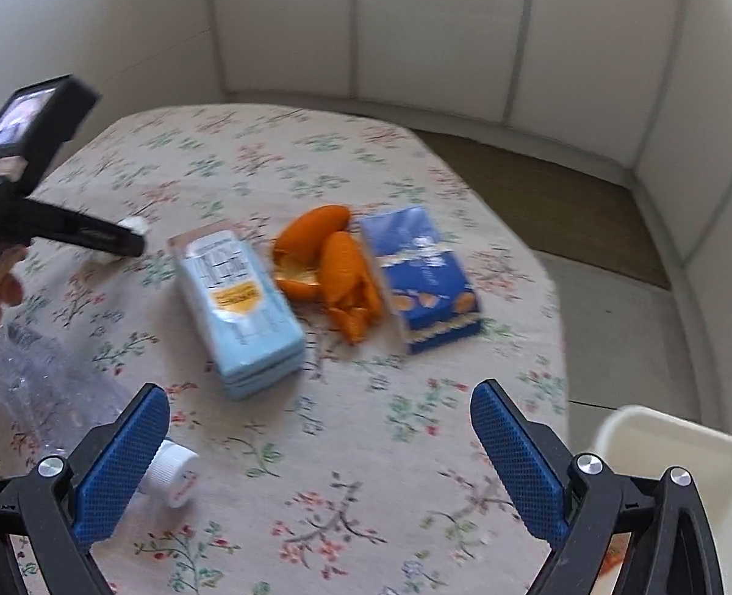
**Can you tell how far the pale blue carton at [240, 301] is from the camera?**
~21.0 centimetres.

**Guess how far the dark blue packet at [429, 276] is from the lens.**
~24.6 centimetres.

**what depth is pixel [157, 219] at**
~29.5 centimetres.

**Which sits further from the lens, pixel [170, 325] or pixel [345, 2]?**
Pixel [345, 2].

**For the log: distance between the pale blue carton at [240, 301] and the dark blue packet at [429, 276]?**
~12.1 centimetres.

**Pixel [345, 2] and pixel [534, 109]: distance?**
~52.7 centimetres.

